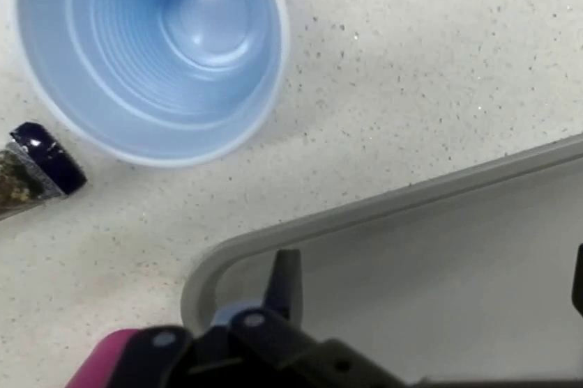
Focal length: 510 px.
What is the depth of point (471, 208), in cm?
33.8
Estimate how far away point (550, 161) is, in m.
0.323
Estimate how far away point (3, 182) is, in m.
0.292
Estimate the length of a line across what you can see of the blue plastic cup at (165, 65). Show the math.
Actual size ≈ 8.8 cm
Edge pixels: (27, 65), (285, 65)
Size in pixels = 285 - 27 = 258 px
